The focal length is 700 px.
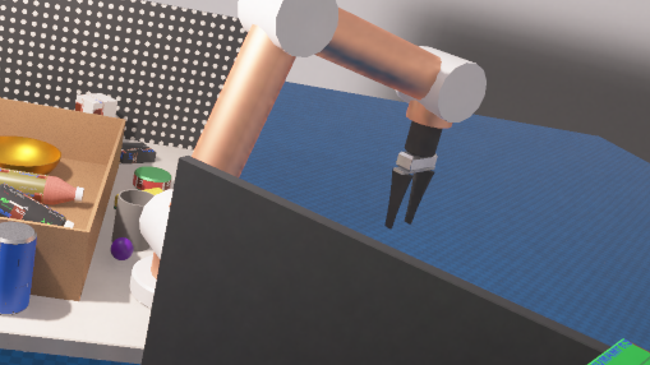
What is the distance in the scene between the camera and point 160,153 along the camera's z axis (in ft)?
5.74

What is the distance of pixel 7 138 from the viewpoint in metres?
1.45

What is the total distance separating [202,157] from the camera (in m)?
1.05

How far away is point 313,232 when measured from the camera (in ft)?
1.90

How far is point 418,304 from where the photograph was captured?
54.4cm

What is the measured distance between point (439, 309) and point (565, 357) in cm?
8.7

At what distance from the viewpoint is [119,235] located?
1227 millimetres

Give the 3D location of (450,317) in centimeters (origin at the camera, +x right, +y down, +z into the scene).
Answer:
(9.0, 9.8, 53.3)

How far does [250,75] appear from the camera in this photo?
40.43 inches

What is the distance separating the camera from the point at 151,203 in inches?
43.72

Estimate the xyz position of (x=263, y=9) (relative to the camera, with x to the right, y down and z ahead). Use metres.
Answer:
(-0.089, -0.252, 1.003)

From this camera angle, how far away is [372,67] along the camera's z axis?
44.75 inches

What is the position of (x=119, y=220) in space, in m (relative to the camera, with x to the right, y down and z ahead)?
(-0.368, 0.068, 1.220)

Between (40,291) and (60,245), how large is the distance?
3.38 inches
